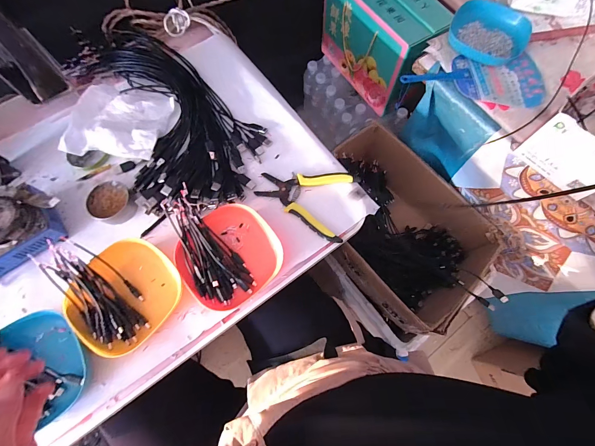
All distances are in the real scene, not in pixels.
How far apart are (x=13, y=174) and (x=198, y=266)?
377mm

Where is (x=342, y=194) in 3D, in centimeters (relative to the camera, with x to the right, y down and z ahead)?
(7.5, -4.6, 45.9)

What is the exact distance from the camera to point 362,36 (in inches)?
28.66

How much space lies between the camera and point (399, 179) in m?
0.760

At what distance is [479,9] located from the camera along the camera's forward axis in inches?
20.86

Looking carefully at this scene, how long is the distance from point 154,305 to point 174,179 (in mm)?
191

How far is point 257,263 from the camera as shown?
0.428 metres

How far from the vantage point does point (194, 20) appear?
580 mm

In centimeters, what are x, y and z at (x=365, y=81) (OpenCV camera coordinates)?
(20.2, -41.7, 81.7)

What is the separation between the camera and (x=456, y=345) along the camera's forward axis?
83.4 cm

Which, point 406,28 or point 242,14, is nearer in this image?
point 406,28

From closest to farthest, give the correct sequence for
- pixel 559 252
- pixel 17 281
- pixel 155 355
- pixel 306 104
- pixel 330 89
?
pixel 155 355 < pixel 17 281 < pixel 559 252 < pixel 330 89 < pixel 306 104

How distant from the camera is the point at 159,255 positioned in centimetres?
42.8

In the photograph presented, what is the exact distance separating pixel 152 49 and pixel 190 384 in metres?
0.605

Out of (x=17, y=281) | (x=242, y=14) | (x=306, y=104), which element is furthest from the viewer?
(x=306, y=104)

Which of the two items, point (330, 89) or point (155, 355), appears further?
point (330, 89)

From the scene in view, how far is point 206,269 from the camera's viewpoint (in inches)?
15.86

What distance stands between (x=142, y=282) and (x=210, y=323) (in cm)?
11.9

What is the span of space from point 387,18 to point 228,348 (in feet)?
3.162

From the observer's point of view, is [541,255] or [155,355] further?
[541,255]

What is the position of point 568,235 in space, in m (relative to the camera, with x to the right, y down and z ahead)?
(0.467, 0.022, 0.460)

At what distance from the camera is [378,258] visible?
697mm

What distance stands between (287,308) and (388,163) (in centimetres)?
49.2
